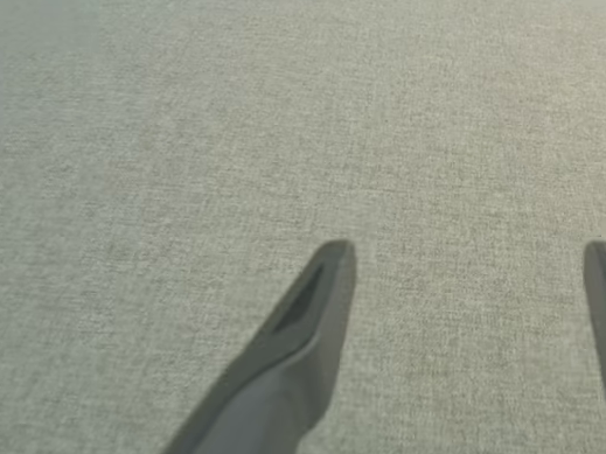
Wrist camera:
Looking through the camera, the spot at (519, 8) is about 34 centimetres away.
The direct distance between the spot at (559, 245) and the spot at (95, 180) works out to 17 centimetres.
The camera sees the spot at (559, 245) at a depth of 19 centimetres.
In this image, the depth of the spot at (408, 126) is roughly 25 centimetres.
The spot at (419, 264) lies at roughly 19 centimetres from the camera.
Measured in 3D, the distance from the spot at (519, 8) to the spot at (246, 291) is 26 centimetres.
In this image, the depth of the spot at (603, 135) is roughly 24 centimetres.
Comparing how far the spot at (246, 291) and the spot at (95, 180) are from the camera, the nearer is the spot at (246, 291).
